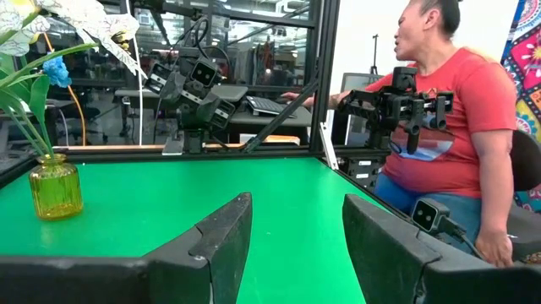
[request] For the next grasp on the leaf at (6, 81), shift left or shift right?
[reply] Left
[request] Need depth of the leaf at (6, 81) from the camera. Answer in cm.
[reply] 33.1 centimeters
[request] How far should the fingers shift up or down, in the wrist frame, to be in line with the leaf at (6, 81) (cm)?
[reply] Up by 2.7 centimeters
